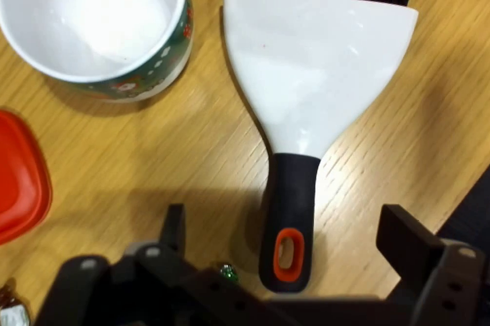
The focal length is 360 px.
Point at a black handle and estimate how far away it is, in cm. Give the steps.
Position in the image: (291, 195)
Edge pixels: (282, 292), (295, 154)
Size in the image = sqrt((295 - 282)^2 + (292 - 154)^2) = 139 px
Physical size ≈ 10.0 cm
Distance from the camera = focal length * physical size / size in the image = 360 * 10.0 / 139 = 25.9 cm
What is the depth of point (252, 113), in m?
0.300
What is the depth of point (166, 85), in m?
0.269
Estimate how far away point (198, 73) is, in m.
0.304
